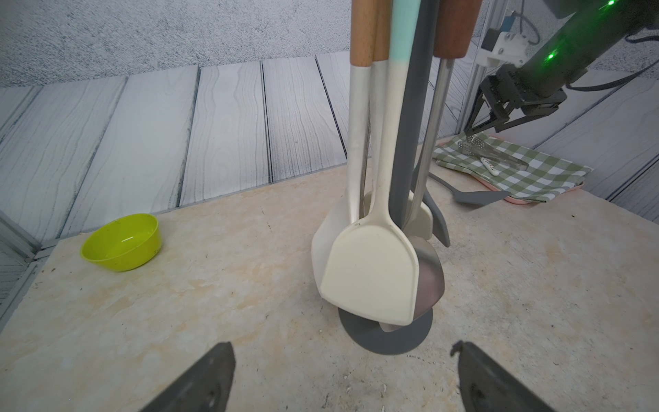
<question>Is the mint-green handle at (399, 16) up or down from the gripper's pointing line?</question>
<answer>Up.</answer>
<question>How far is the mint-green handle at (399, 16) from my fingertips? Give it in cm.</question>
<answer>16.3 centimeters.</answer>
